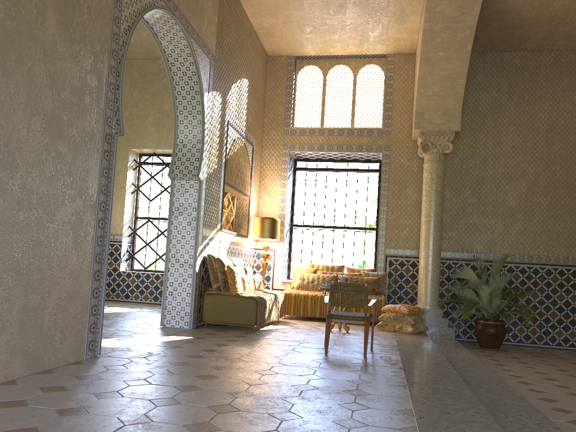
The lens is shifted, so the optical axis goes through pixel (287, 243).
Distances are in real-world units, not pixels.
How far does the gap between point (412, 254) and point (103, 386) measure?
10.8 m

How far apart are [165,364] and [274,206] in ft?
30.0

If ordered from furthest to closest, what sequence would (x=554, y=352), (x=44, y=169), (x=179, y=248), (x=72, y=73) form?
1. (x=554, y=352)
2. (x=179, y=248)
3. (x=72, y=73)
4. (x=44, y=169)

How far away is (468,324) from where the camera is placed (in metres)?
14.0

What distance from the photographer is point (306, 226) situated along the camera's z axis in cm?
1601

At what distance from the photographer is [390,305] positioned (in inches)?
486

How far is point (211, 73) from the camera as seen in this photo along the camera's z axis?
10.7 meters

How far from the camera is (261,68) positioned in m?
14.8

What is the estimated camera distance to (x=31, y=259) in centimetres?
550

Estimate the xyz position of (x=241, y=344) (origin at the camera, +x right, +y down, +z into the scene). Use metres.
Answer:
(-0.81, 1.76, 8.72)

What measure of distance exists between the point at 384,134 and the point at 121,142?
27.8 feet

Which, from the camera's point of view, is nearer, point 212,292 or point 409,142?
point 212,292

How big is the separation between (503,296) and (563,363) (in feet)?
7.27

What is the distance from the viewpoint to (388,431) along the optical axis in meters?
4.37

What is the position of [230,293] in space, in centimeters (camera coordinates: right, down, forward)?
(-121, 106, 1058)

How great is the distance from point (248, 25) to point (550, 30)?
792cm

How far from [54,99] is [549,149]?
42.5ft

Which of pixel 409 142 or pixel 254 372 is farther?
pixel 409 142

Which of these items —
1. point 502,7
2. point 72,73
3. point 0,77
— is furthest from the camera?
point 502,7

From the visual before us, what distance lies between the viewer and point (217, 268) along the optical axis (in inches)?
428

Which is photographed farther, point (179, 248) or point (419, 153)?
point (419, 153)

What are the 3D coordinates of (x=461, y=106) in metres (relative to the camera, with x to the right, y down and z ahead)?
(4.62, -3.66, 13.27)

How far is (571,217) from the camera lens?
1372 cm
